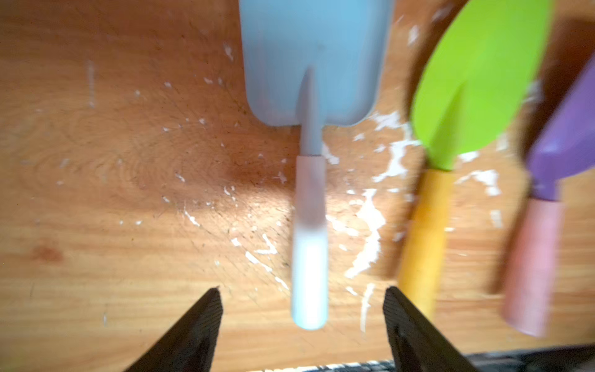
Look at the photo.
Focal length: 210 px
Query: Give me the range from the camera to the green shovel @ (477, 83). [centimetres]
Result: approximately 12.9 cm
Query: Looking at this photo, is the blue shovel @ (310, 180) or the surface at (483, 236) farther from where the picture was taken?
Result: the surface at (483, 236)
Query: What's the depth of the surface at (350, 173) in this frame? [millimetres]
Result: approximately 137 mm
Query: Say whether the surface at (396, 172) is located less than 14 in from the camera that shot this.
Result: yep
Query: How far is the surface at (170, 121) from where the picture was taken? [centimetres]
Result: approximately 11.4 cm
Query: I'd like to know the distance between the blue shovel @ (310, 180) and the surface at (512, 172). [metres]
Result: approximately 0.154 m
